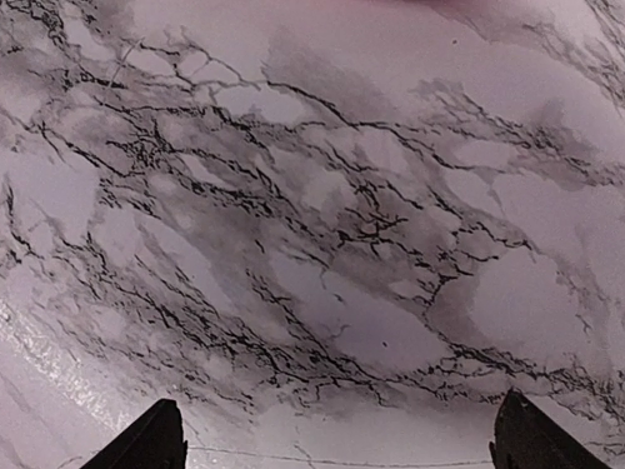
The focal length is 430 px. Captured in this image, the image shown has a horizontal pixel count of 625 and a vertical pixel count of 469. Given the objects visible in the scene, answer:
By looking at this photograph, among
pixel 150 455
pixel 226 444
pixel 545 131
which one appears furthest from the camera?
pixel 545 131

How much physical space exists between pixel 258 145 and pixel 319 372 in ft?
0.273

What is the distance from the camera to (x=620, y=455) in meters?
0.166

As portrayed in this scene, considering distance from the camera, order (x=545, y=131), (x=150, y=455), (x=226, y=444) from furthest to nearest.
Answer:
(x=545, y=131) > (x=226, y=444) > (x=150, y=455)

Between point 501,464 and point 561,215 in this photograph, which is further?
point 561,215

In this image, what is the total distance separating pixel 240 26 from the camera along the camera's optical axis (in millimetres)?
151

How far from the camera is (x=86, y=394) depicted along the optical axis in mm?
139

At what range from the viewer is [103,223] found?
0.142m

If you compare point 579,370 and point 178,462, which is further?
point 579,370

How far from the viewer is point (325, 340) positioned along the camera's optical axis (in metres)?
0.150

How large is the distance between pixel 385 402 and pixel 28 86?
0.185m

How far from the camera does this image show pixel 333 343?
150mm

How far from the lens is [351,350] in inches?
5.95

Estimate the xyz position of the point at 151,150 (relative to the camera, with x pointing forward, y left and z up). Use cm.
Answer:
(14.5, 5.8, 2.9)

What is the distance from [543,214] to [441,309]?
0.061 m

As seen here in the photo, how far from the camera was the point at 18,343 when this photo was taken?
0.136 metres

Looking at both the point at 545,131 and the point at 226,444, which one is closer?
the point at 226,444

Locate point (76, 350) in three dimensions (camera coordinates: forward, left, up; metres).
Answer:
(0.139, 0.087, -0.043)

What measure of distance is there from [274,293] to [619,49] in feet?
0.703

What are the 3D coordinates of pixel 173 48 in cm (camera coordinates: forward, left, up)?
(14.7, 5.4, 7.0)

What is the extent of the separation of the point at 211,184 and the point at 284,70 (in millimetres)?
50

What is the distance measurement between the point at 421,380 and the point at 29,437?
15.7 cm

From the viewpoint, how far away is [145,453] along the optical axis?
0.250 ft
